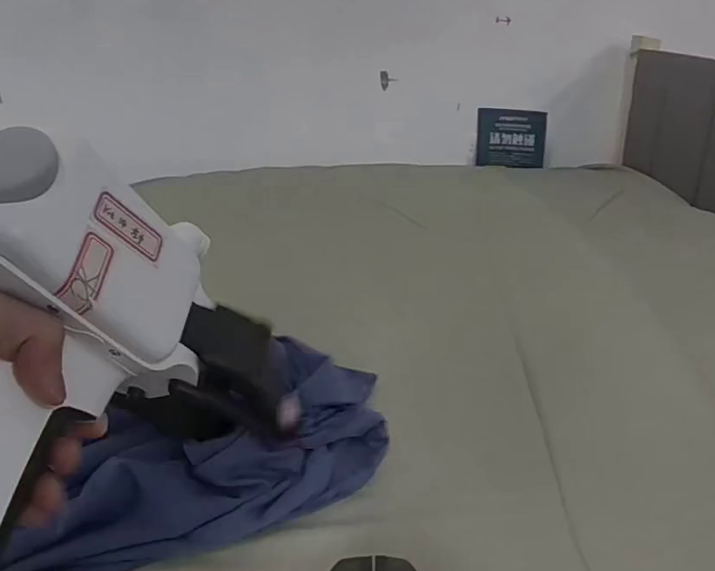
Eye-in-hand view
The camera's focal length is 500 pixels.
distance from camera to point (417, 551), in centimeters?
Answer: Approximately 25.7 centimeters.
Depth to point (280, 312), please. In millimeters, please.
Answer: Approximately 489 millimeters.
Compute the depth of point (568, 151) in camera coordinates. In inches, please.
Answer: Approximately 45.7 inches.
